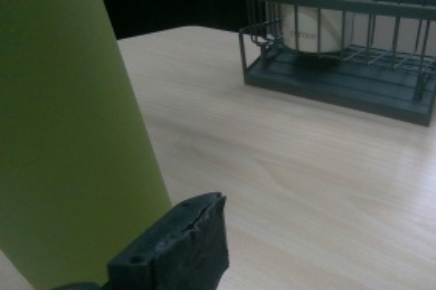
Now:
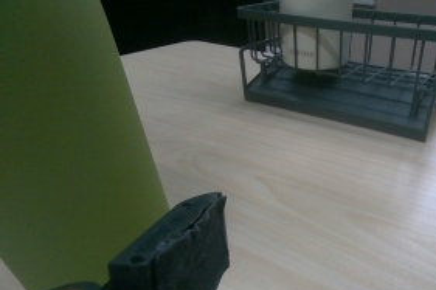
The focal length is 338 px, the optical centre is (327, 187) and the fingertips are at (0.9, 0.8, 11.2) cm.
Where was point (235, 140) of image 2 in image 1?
[235, 124]
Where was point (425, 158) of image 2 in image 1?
[429, 143]
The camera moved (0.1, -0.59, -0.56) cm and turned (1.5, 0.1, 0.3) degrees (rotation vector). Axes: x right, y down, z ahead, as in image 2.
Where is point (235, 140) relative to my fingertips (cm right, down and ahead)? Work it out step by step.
In image 1: (235, 124)
Lens distortion: small
With the camera's turn undone = (235, 124) rotated by (-1.5, -0.1, -0.3) degrees = (234, 134)
Disparity in y = 134 - 140 = -6 px, too small to triangulate
Depth by eye ≈ 33.1 cm
Right of the camera = (x - centre x) × depth / focal length = (235 - 327) × 33.1 / 338 = -9.0 cm
Down from the camera = (y - centre y) × depth / focal length = (140 - 187) × 33.1 / 338 = -4.6 cm
Offset = (right, down, depth) - fingertips = (-9.0, -4.6, 33.1) - (0.9, 0.8, 11.2) = (-9.9, -5.4, 21.9) cm
If I closed now, would that point be between the fingertips? no
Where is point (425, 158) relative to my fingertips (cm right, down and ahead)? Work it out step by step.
In image 1: (429, 143)
Lens distortion: small
With the camera's turn undone = (429, 143) rotated by (-1.5, -0.1, -0.3) degrees = (428, 151)
Disparity in y = 151 - 158 = -7 px, too small to triangulate
Depth by eye ≈ 31.2 cm
Right of the camera = (x - centre x) × depth / focal length = (425 - 327) × 31.2 / 338 = 9.0 cm
Down from the camera = (y - centre y) × depth / focal length = (158 - 187) × 31.2 / 338 = -2.7 cm
Offset = (right, down, depth) - fingertips = (9.0, -2.7, 31.2) - (0.9, 0.8, 11.2) = (8.1, -3.5, 20.0) cm
If I closed now, would that point be between the fingertips? no
